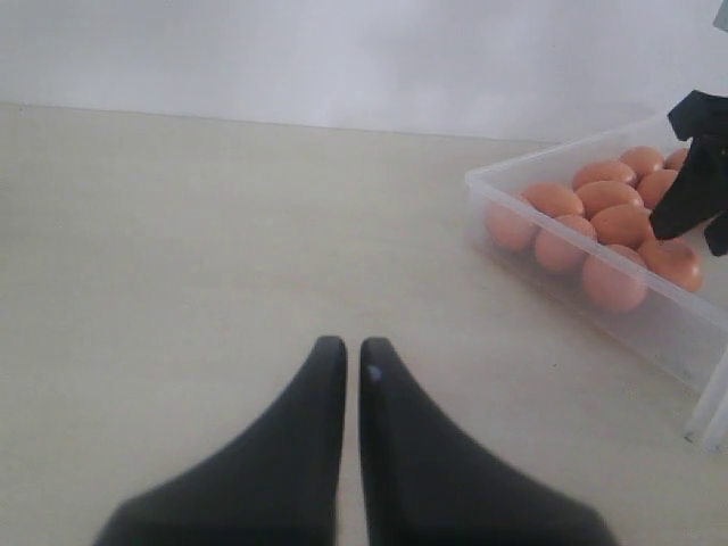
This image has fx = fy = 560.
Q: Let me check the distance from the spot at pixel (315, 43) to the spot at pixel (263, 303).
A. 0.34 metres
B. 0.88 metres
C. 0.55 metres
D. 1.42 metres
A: A
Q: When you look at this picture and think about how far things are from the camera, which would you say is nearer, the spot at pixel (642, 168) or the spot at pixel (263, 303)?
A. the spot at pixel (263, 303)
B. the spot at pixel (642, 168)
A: A
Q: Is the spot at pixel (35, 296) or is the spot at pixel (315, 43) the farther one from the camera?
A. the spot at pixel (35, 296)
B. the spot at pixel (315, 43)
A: B
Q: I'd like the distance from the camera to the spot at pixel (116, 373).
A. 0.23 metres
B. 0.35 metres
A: B
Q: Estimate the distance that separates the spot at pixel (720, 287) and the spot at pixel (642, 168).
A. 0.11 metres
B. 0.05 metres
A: A
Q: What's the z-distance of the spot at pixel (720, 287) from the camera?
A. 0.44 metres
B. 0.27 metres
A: A
